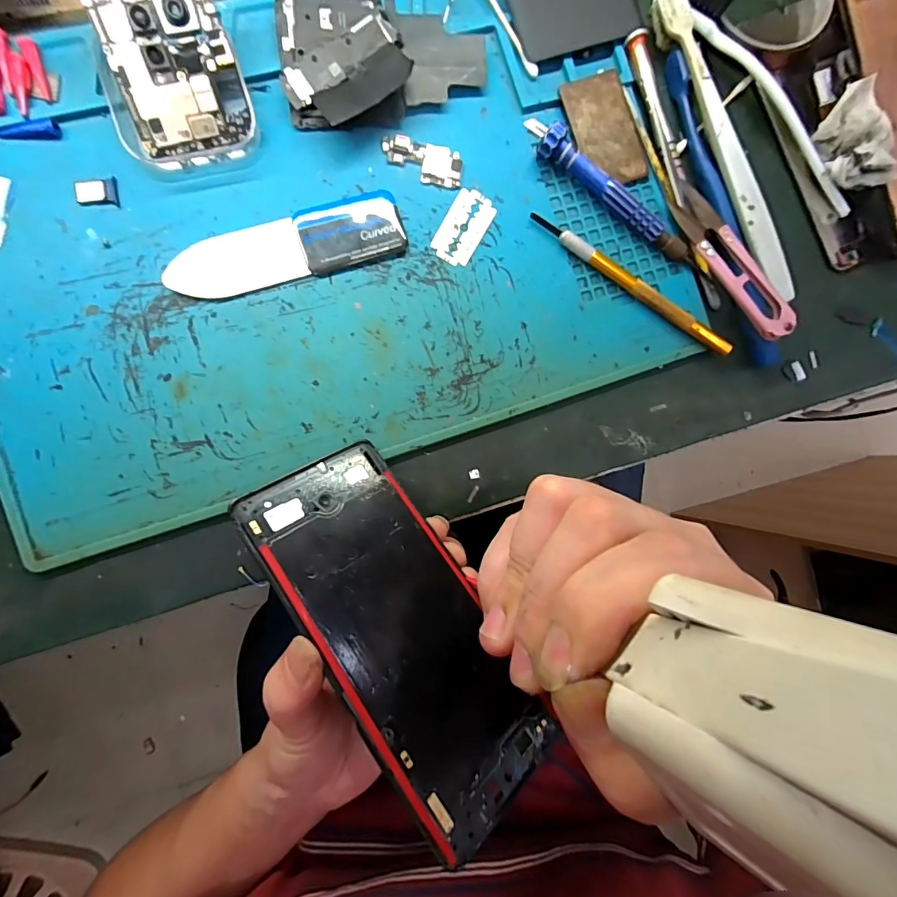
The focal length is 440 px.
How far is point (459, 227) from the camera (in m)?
0.24
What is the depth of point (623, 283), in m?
0.24
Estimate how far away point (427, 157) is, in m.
0.23
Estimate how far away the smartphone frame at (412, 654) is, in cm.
19.1
